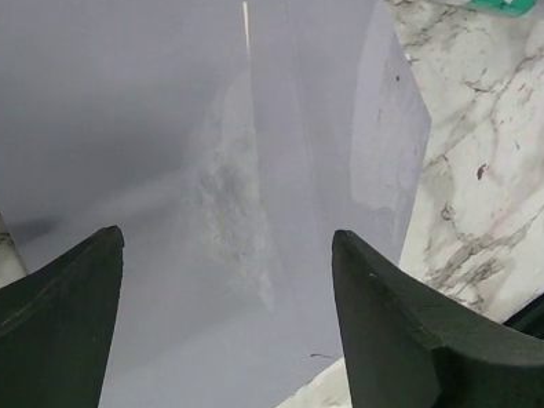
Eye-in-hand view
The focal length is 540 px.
| nearest to cam (pixel (146, 357)|pixel (405, 321)) | pixel (405, 321) |
| pixel (364, 87) z-depth | 0.21 m |
| camera range to pixel (143, 392) | 0.21 m |
| pixel (189, 252) depth | 0.19 m |
